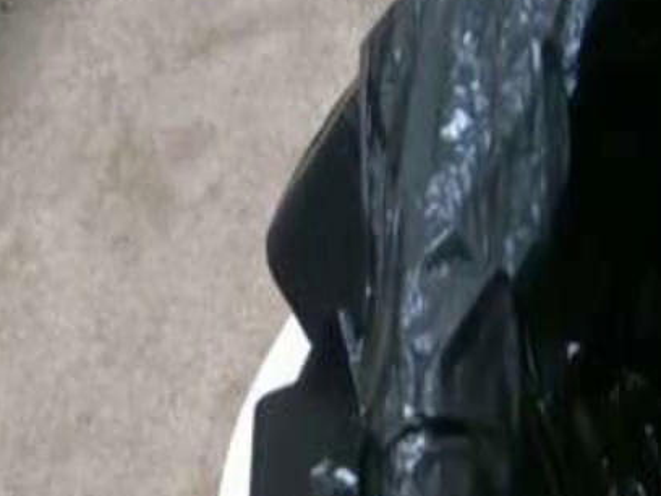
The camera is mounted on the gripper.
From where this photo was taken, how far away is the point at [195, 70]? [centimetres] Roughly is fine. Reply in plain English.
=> From the viewpoint of this photo, the point at [195, 70] is 68 cm away.
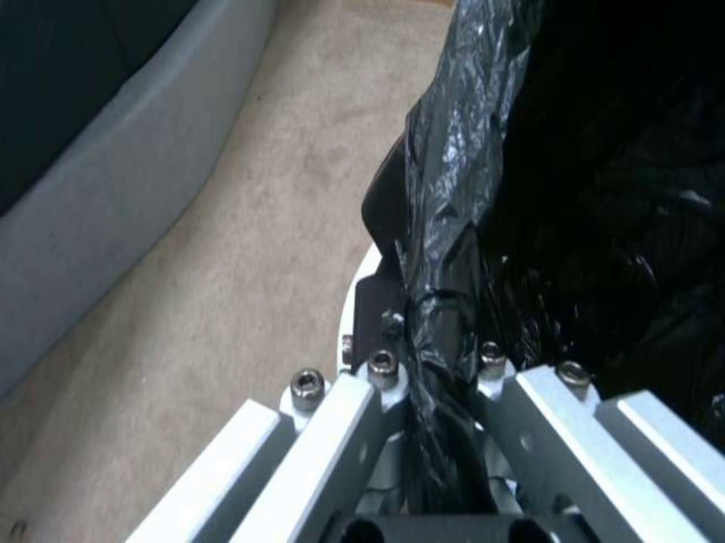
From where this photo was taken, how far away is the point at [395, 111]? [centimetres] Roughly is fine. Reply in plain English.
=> From the viewpoint of this photo, the point at [395, 111] is 77 cm away.
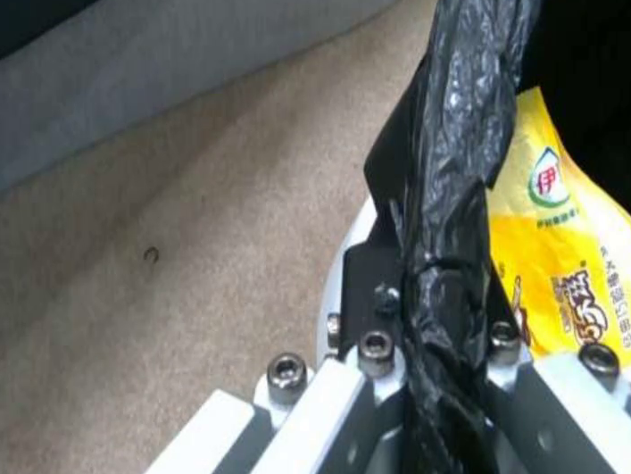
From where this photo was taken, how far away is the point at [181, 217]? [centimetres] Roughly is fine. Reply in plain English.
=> From the viewpoint of this photo, the point at [181, 217] is 48 cm away.
